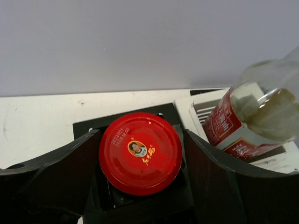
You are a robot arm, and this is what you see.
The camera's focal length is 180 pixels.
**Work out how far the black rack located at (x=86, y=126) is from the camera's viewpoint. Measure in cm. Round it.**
18

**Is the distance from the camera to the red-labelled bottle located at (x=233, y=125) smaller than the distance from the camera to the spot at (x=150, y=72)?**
Yes

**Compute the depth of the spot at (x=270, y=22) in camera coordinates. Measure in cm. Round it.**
25

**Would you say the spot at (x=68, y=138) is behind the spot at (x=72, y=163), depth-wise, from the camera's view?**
Yes

